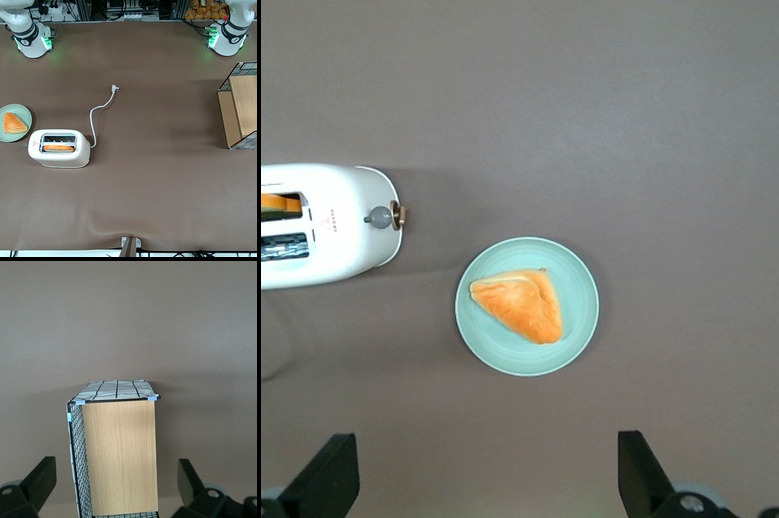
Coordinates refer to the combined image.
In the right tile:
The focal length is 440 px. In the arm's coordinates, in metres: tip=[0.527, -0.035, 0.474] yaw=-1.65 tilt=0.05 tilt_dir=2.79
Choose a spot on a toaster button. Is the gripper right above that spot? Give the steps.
Toaster button: pixel (379, 217)
Where the gripper would land: (519, 255)
Gap right in the image: about -0.145 m
Gap up in the image: about 0.061 m
Image right, in the arm's axes = (cos(yaw), sin(yaw)) = (cos(-1.65), sin(-1.65)) = (-0.079, -0.997)
Image up, in the arm's axes = (-sin(yaw), cos(yaw)) = (0.997, -0.079)
Move = gap right * image right + gap up * image up = -0.145 * (-0.079, -0.997) + 0.061 * (0.997, -0.079) = (0.072, 0.140) m
Target = tip + move = (0.527, -0.035) + (0.072, 0.140) = (0.599, 0.105) m
Distance to move = sqrt(0.072^2 + 0.140^2) = 0.157 m
Lined up (within 0.02 m)? 0.157 >= 0.02, so no
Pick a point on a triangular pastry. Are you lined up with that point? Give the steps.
Triangular pastry: pixel (517, 307)
Where the gripper would land: (519, 255)
Gap right in the image: about -0.002 m
Gap up in the image: about -0.064 m
Image right, in the arm's axes = (cos(yaw), sin(yaw)) = (cos(-1.65), sin(-1.65)) = (-0.079, -0.997)
Image up, in the arm's axes = (-sin(yaw), cos(yaw)) = (0.997, -0.079)
Move = gap right * image right + gap up * image up = -0.002 * (-0.079, -0.997) + (-0.064) * (0.997, -0.079) = (-0.064, 0.007) m
Target = tip + move = (0.527, -0.035) + (-0.064, 0.007) = (0.463, -0.028) m
Distance to move = sqrt((-0.064)^2 + 0.007^2) = 0.064 m
Lined up (within 0.02 m)? 0.064 >= 0.02, so no
